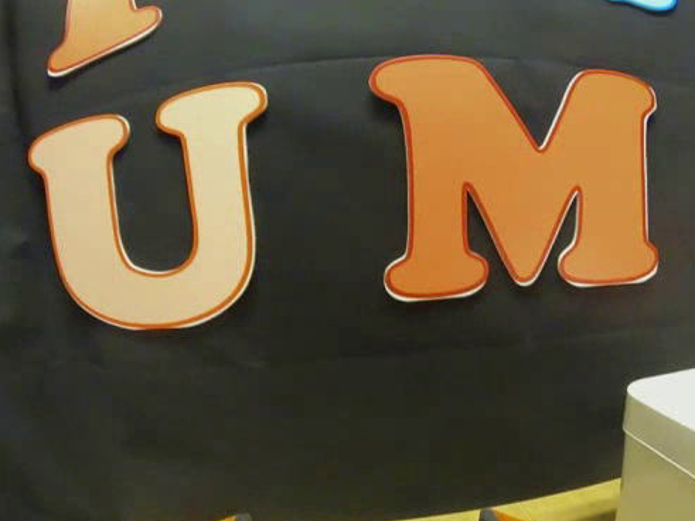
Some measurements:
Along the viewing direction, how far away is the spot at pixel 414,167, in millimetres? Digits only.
460
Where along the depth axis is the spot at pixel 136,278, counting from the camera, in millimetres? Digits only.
470
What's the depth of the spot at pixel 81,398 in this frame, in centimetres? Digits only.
49.8
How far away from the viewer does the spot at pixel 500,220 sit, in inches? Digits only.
18.5
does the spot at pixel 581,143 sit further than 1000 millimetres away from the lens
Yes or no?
no
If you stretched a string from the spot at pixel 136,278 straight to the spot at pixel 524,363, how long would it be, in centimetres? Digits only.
46.6
